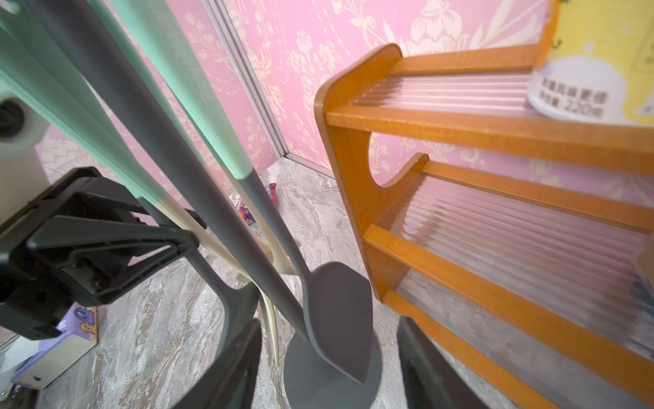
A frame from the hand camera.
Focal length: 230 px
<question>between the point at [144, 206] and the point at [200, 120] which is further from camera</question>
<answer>The point at [144, 206].</answer>
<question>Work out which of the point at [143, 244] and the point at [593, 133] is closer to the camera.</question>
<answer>The point at [593, 133].</answer>
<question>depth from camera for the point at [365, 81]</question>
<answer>7.5 inches.</answer>
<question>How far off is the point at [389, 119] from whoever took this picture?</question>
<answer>5.3 inches.</answer>
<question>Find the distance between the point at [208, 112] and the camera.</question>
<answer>4.2 inches.</answer>
